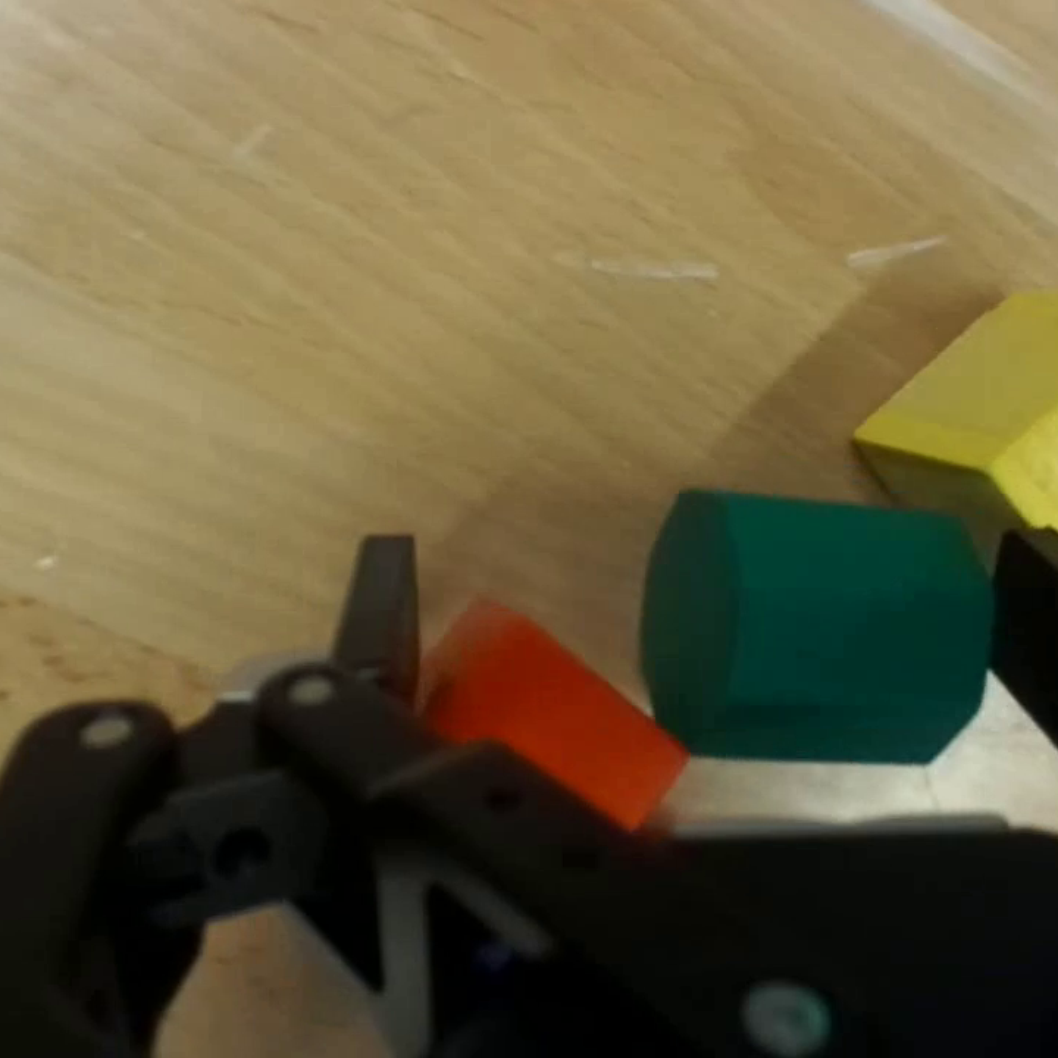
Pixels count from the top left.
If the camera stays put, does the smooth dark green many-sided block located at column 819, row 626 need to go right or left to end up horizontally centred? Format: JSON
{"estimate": "left"}
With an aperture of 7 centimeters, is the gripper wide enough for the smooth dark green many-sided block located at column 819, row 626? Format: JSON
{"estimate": true}
